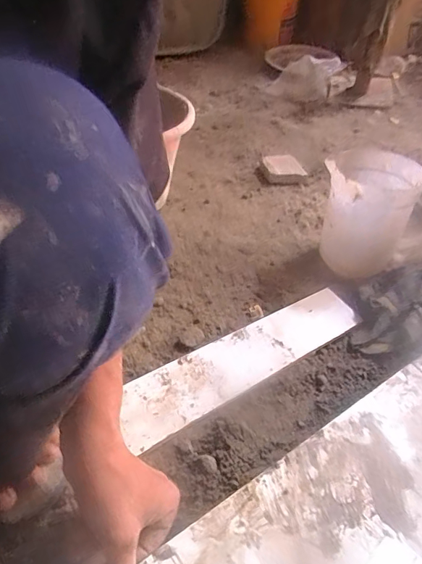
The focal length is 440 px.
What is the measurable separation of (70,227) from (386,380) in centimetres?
47.2

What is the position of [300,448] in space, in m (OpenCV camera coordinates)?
(0.091, 0.168, 0.428)

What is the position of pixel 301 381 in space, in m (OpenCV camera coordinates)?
(0.112, 0.123, 0.529)

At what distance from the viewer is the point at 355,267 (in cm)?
65.9

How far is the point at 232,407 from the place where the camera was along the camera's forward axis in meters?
0.496

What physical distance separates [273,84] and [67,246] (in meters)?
1.337

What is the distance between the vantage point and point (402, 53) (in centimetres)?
149.6

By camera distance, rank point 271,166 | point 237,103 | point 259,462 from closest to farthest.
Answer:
point 259,462
point 271,166
point 237,103

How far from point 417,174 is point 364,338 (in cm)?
24.7

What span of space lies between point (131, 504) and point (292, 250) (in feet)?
1.632

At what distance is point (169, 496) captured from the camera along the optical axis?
0.358m

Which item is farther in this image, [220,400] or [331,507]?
[220,400]

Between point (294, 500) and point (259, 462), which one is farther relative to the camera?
point (259, 462)

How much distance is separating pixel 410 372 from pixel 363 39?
0.953 meters

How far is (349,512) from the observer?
1.259 feet

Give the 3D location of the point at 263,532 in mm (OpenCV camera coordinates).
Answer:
(46, 219, 366)

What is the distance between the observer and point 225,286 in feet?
2.170

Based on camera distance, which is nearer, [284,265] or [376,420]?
[376,420]

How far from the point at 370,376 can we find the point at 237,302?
0.210 meters

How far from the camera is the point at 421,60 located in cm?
151.8

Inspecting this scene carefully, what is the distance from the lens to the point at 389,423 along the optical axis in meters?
0.456

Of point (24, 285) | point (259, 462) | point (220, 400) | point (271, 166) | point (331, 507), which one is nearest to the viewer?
point (24, 285)

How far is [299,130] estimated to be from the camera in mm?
1046
